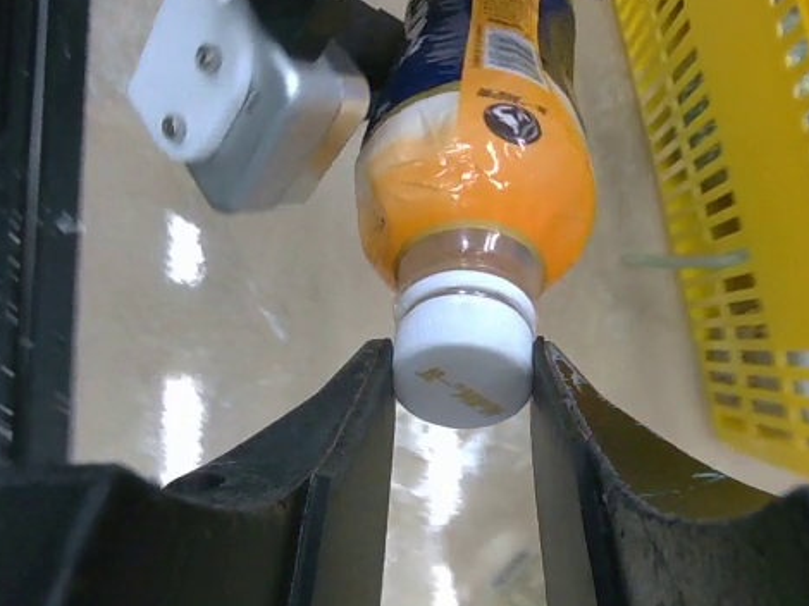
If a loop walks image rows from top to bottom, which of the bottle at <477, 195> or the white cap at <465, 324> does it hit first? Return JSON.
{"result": "the bottle"}

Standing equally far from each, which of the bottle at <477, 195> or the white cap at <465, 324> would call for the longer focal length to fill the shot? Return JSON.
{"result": "the white cap"}

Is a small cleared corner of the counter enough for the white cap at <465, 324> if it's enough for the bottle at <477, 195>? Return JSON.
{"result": "yes"}

